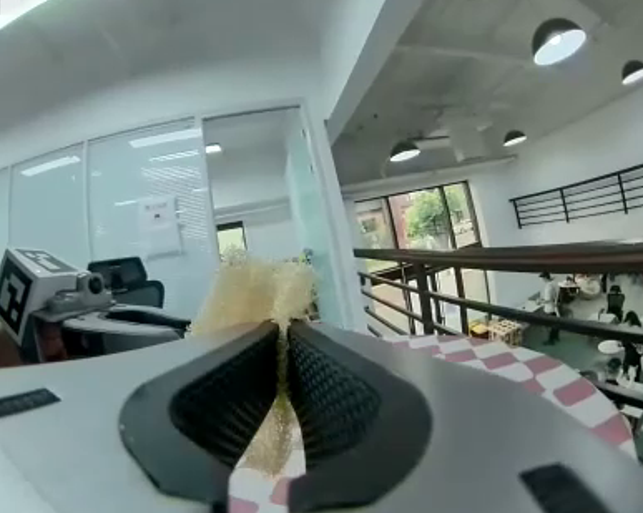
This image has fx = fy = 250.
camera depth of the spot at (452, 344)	77 centimetres
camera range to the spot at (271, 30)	167 centimetres
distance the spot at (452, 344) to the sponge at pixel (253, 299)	82 centimetres
